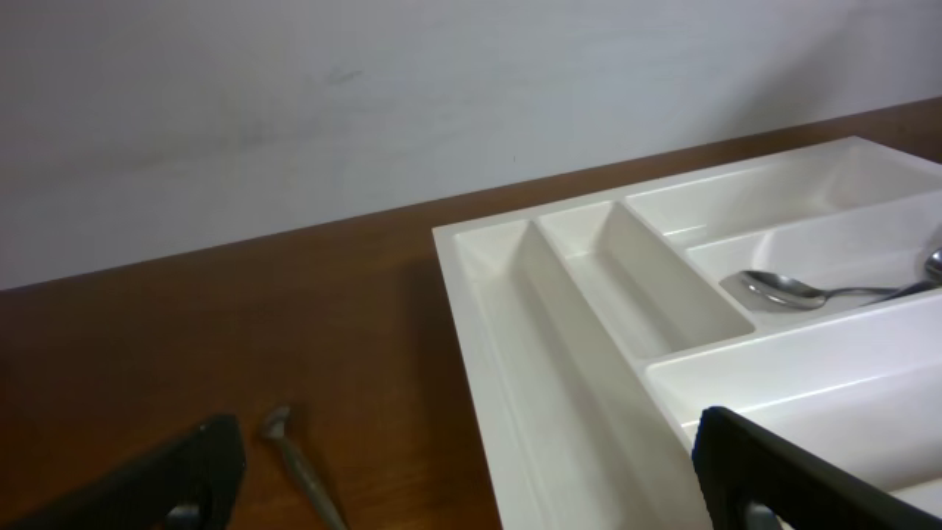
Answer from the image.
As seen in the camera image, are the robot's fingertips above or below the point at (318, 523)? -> The robot's fingertips appear above the point at (318, 523) in the camera image.
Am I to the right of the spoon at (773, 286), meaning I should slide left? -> No.
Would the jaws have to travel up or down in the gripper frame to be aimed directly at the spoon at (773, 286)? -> It's down in the gripper's frame.
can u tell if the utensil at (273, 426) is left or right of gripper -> Left, judging by the image.
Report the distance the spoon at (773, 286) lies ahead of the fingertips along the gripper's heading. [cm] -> Roughly 25.0 cm.
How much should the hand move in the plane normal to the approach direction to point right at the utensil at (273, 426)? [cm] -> Go 13.5 cm left and 16.6 cm down.
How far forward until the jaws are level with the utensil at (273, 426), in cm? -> The utensil at (273, 426): 17.0 cm.
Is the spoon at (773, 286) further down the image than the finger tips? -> No.
